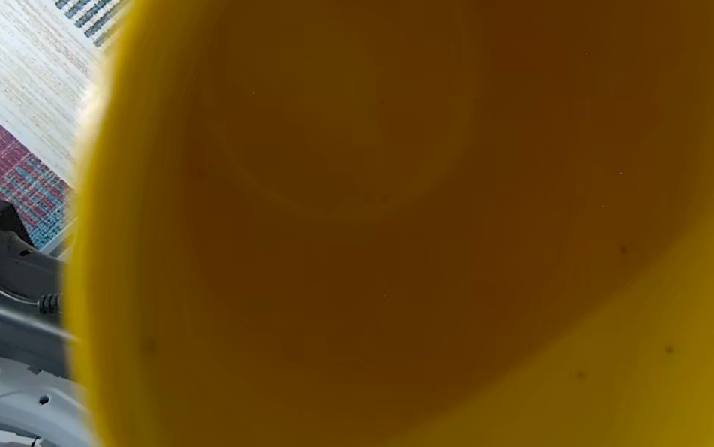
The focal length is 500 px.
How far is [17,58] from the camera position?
26.91 inches

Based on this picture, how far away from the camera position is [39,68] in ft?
2.255

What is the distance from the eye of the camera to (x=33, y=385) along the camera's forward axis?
17.79 inches

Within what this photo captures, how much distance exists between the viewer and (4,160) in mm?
717

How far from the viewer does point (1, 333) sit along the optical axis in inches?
16.48

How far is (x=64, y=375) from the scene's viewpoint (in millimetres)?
426
